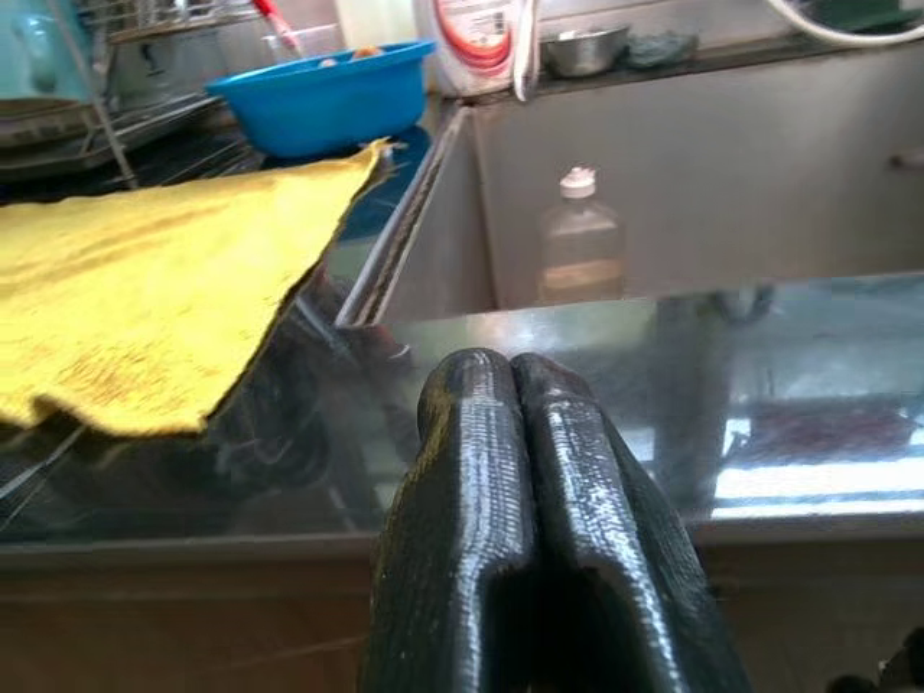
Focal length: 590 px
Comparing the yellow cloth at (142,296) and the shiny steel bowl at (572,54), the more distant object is the shiny steel bowl.
